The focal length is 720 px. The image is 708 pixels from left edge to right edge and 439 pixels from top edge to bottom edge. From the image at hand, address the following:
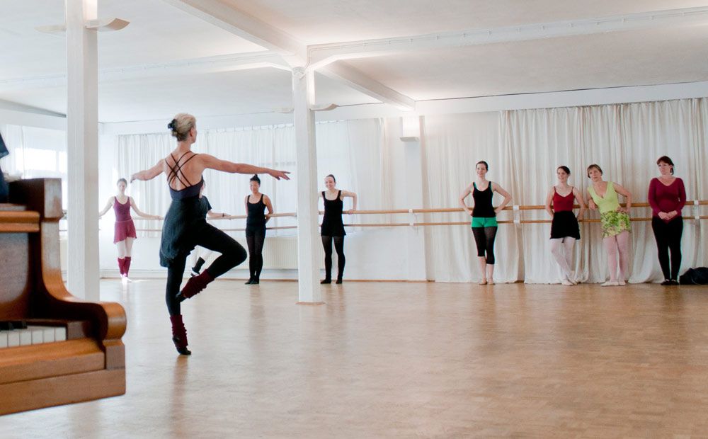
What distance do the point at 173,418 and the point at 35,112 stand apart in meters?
9.01

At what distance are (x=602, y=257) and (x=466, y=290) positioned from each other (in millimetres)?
2135

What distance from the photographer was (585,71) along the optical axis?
855cm

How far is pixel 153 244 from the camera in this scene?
12.0 meters

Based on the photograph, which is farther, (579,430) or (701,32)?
(701,32)

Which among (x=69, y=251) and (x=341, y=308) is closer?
(x=69, y=251)

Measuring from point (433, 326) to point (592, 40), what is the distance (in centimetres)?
349

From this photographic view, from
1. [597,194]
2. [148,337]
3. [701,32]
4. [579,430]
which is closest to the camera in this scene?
[579,430]

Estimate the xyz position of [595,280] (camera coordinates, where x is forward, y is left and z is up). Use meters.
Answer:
(9.54, -3.18, -0.80)

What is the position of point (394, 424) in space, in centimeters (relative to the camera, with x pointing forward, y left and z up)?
(276, -16, -78)

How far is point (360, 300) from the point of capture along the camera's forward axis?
25.0 feet

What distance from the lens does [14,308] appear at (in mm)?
1786

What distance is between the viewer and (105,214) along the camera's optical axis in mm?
12477

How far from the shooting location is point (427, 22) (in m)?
6.37

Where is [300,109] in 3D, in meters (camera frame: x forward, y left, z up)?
(7.21, 0.53, 1.10)

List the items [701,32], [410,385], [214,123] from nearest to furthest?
1. [410,385]
2. [701,32]
3. [214,123]

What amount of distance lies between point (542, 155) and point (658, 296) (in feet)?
9.88

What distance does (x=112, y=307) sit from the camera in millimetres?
1763

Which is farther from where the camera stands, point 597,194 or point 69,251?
point 597,194

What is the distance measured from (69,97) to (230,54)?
136 inches

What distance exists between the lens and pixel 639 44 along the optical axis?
7316 mm

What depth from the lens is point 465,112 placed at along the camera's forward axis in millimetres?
10164

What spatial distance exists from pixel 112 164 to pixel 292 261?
12.6 ft
